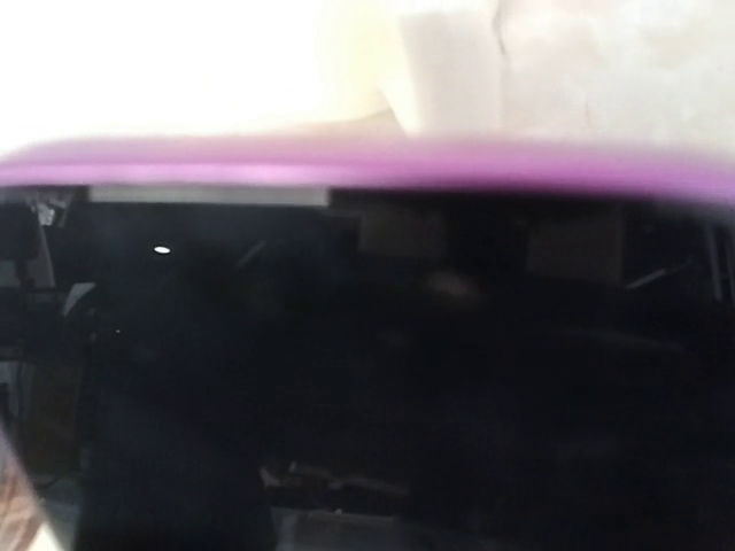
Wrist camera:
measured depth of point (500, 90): 162 mm.
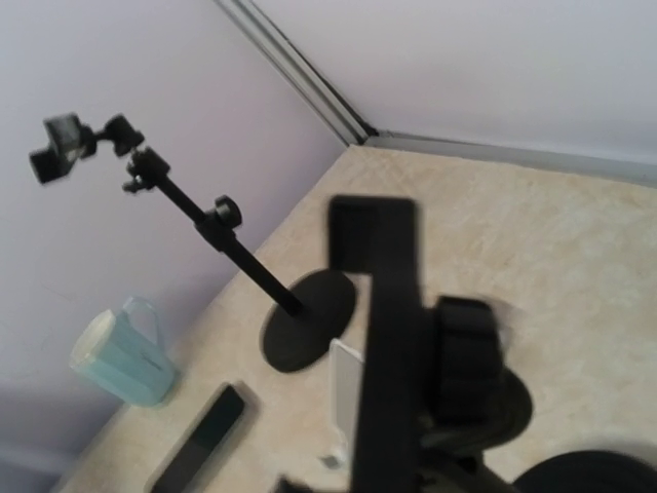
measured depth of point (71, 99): 612 mm.
